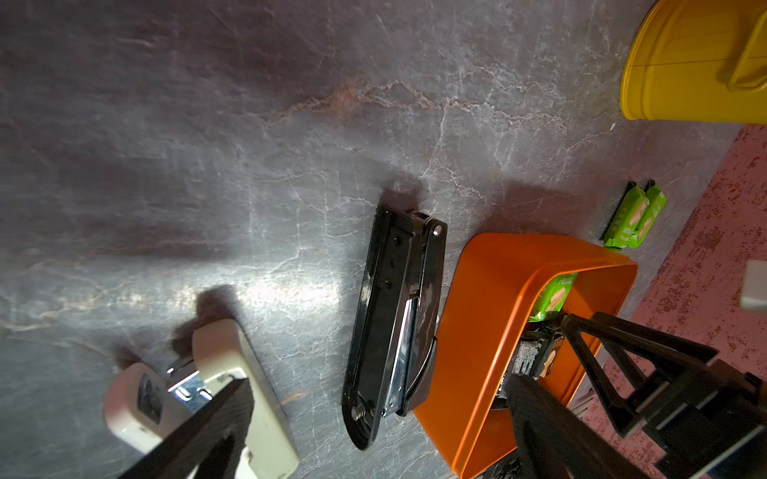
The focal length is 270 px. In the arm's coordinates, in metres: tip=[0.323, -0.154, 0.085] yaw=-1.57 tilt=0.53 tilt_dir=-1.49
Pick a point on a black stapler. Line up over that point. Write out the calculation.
Black stapler: pixel (398, 315)
Spot straight below the gripper: (315, 284)
Offset right in the image ≈ 0.038 m
Offset up in the image ≈ -0.018 m
Image right, in the arm's axes = (cos(yaw), sin(yaw)) = (cos(-1.57), sin(-1.57)) = (0.001, -1.000)
Image up, in the arm's axes = (-sin(yaw), cos(yaw)) = (1.000, 0.001)
Move = offset right × image right + offset up × image up = 0.038 × (0.001, -1.000) + (-0.018) × (1.000, 0.001) = (-0.018, -0.038) m
Goal = tip + move = (0.323, -0.154) + (-0.018, -0.038) = (0.305, -0.192) m
Length of the move = √((-0.018)² + (-0.038)²) = 0.042 m
Already lined up (within 0.02 m)? 0.042 ≥ 0.02, so no
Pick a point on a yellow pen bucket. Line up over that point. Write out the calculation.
Yellow pen bucket: pixel (697, 62)
Spot straight below the gripper: (315, 284)
Offset right in the image ≈ 0.278 m
Offset up in the image ≈ 0.112 m
Image right, in the arm's axes = (cos(yaw), sin(yaw)) = (cos(-1.57), sin(-1.57)) = (0.001, -1.000)
Image up, in the arm's axes = (-sin(yaw), cos(yaw)) = (1.000, 0.001)
Move = offset right × image right + offset up × image up = 0.278 × (0.001, -1.000) + 0.112 × (1.000, 0.001) = (0.112, -0.278) m
Goal = tip + move = (0.323, -0.154) + (0.112, -0.278) = (0.435, -0.432) m
Length of the move = √(0.112² + (-0.278)²) = 0.300 m
Already lined up (within 0.02 m)? 0.300 ≥ 0.02, so no
